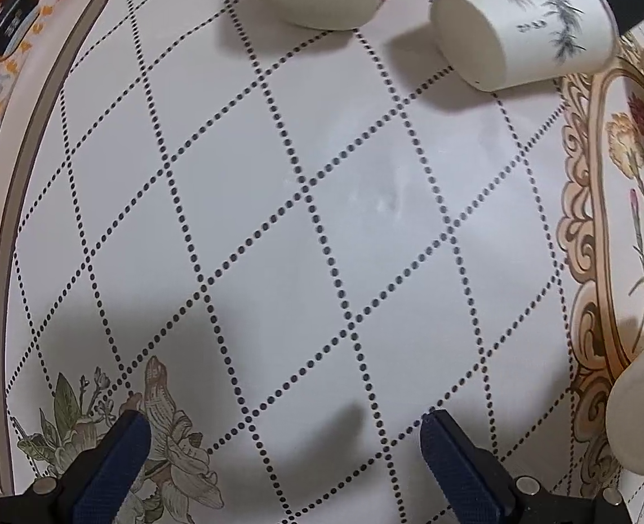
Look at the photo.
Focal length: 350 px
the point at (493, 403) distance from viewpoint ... 26.8 cm
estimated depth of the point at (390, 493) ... 26.0 cm
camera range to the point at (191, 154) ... 27.5 cm
